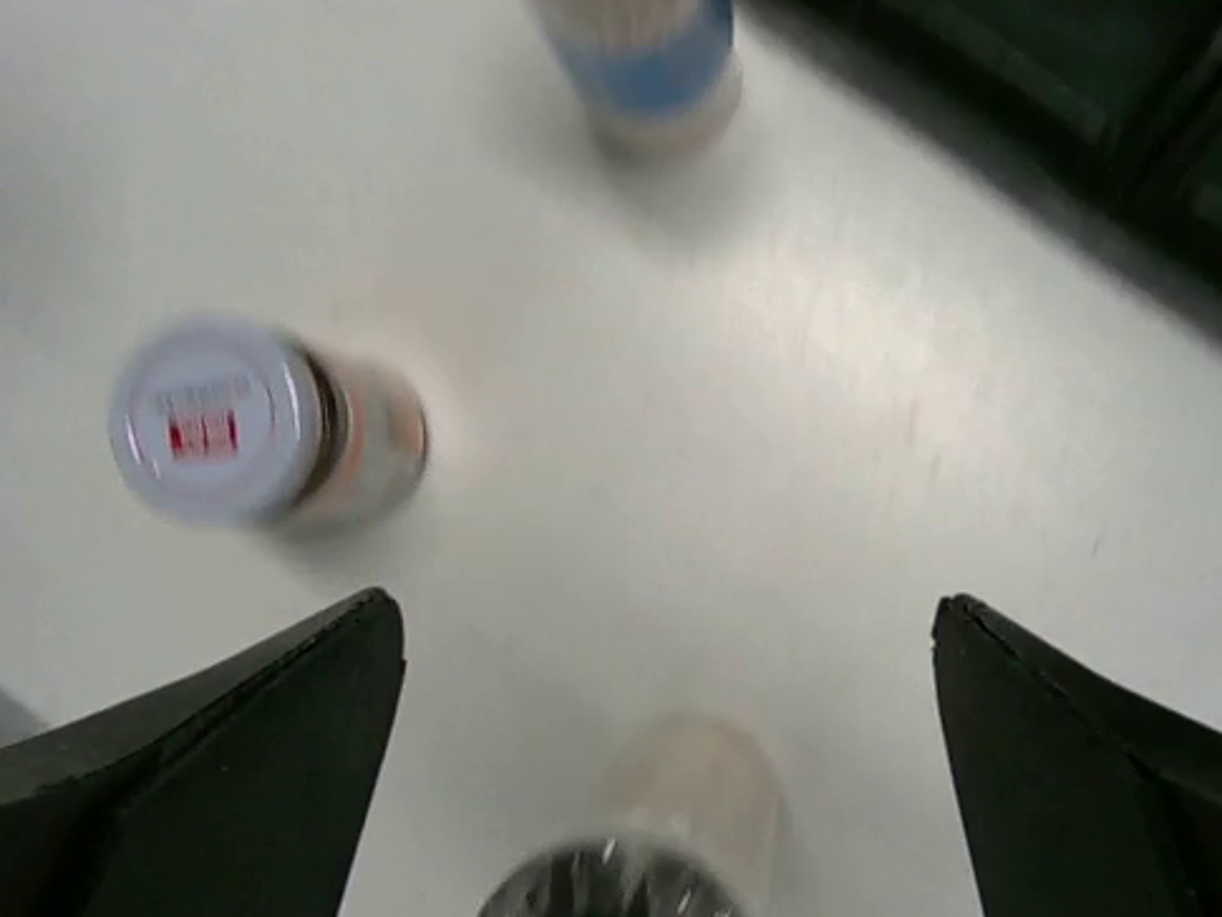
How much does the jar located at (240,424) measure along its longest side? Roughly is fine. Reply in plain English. End to end, the jar located at (240,424) spans about 104mm.
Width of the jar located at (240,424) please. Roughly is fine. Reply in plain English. The true width of the jar located at (240,424) is 57mm.
